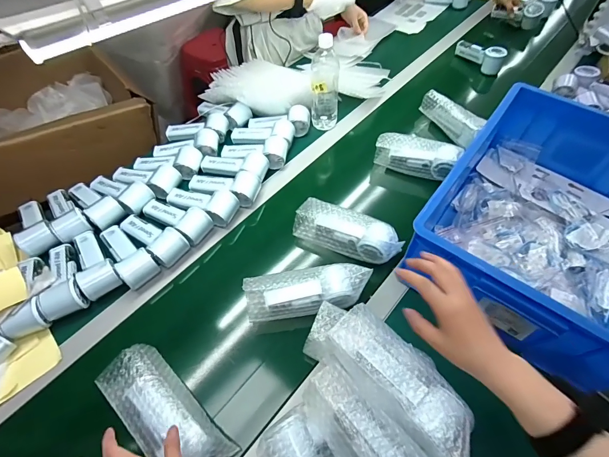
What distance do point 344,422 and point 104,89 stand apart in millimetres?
1468

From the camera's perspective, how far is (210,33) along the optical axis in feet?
5.21

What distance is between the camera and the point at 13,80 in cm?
122.9

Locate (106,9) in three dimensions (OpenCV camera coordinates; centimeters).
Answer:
(-19.6, -21.6, 32.9)

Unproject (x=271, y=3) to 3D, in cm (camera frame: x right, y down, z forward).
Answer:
(-8.1, -56.3, 83.1)

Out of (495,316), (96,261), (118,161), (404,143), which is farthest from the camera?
(118,161)

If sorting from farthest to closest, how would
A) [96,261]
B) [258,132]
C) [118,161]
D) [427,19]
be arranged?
[427,19]
[118,161]
[258,132]
[96,261]

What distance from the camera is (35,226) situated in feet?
2.12

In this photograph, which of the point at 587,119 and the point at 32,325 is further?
the point at 587,119

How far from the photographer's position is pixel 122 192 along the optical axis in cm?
69.2

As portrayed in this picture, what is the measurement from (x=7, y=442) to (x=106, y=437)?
27.9 cm

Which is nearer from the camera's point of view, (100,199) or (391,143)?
(100,199)

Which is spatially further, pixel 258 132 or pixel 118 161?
pixel 118 161

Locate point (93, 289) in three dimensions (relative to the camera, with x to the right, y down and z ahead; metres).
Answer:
(-0.365, 0.106, 0.577)

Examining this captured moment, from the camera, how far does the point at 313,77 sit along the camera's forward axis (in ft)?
2.56

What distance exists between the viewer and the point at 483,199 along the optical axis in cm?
67.0

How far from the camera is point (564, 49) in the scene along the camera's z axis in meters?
1.09

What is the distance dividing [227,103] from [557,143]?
0.77 metres

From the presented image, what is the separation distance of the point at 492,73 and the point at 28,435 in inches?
52.65

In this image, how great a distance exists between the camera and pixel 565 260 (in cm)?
59.7

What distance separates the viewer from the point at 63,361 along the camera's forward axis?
55.6cm

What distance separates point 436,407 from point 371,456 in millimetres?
95

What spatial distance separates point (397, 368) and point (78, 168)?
40.73 inches
